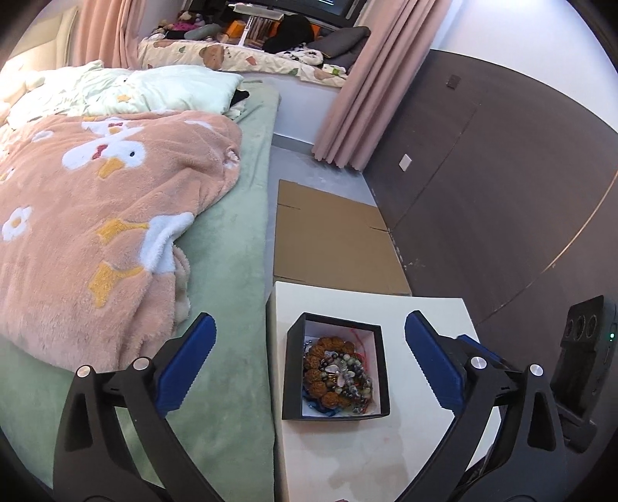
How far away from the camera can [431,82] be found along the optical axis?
1098 mm

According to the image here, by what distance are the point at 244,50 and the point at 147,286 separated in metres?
1.624

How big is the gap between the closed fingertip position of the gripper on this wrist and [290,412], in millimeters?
147

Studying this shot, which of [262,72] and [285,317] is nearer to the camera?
[285,317]

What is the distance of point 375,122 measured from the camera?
1460 millimetres

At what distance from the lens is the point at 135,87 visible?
18.31 inches

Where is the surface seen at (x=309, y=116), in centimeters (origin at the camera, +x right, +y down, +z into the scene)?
(0.4, -93.8, 151.1)

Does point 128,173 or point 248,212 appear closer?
point 128,173

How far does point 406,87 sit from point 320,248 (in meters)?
1.245

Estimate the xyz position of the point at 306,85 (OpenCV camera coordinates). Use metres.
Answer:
(-0.017, -1.093, 1.334)

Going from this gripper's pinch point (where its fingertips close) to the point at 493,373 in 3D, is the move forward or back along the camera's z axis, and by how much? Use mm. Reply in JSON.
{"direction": "back", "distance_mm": 77}

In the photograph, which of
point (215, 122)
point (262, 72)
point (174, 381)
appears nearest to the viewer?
point (174, 381)

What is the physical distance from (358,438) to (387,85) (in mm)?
1681

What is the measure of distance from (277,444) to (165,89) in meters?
0.854

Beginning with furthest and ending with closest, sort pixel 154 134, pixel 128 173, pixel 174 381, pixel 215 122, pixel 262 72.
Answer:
1. pixel 262 72
2. pixel 215 122
3. pixel 154 134
4. pixel 128 173
5. pixel 174 381

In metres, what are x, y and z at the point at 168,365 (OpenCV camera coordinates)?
(-0.050, 0.042, 0.066)

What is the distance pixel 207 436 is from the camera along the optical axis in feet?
0.564

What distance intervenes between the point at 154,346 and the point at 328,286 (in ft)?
2.662

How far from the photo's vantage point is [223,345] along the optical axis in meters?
0.253

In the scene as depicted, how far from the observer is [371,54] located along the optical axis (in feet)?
3.428

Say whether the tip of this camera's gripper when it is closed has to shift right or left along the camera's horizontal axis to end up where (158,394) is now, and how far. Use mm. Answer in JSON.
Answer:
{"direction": "left", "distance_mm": 49}

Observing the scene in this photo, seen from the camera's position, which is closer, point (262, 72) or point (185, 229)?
point (185, 229)

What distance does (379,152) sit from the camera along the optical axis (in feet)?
5.362

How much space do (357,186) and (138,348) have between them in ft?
5.497

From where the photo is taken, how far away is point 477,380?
0.176 feet

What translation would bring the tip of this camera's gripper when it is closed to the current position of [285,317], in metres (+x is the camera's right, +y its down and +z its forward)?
(-0.031, 0.059, 0.175)

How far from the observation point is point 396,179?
4.597 feet
